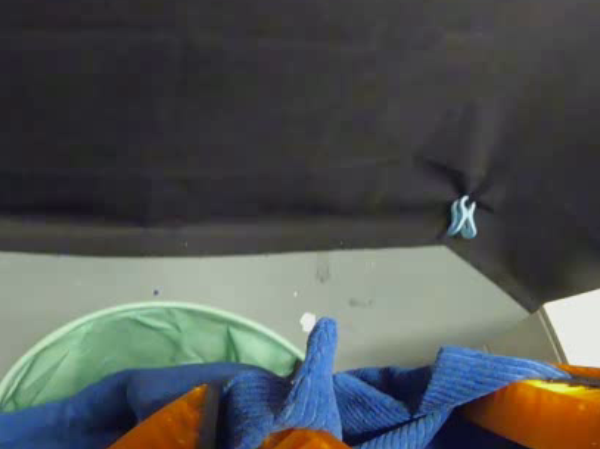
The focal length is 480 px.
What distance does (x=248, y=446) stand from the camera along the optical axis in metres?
0.112

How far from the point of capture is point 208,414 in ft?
0.408

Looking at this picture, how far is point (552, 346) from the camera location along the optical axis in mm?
228

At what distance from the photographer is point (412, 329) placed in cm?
55.2

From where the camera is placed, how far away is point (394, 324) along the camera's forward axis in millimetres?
550

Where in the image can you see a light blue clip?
(463,217)

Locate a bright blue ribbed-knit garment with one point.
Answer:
(382,408)

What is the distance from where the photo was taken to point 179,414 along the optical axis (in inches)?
4.81

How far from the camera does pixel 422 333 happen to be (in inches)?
21.69

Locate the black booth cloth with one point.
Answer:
(176, 19)

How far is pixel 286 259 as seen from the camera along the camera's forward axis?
56.7 cm
